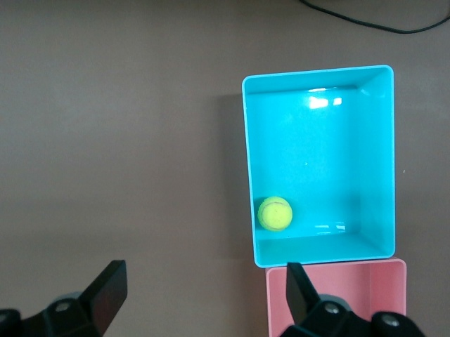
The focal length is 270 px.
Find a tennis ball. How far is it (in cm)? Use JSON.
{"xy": [274, 210], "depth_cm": 49.4}
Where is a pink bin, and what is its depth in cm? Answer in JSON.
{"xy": [373, 286], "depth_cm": 55.3}
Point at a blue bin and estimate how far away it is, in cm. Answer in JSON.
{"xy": [319, 126], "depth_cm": 52.8}
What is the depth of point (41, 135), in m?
0.534
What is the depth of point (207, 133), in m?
0.532
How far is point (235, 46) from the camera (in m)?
0.511
